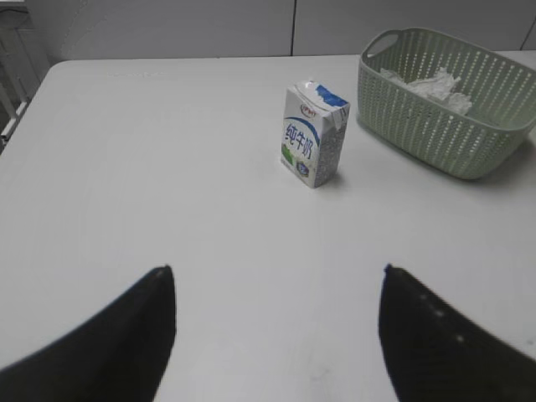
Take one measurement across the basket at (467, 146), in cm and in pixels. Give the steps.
True span ≈ 16.8 cm
Opposite edges: (418, 157), (469, 44)
Span in the image = sqrt((469 - 418)^2 + (157 - 44)^2) = 124 px
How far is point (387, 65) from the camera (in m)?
0.57
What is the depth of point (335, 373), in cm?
34.2
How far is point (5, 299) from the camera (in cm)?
37.8
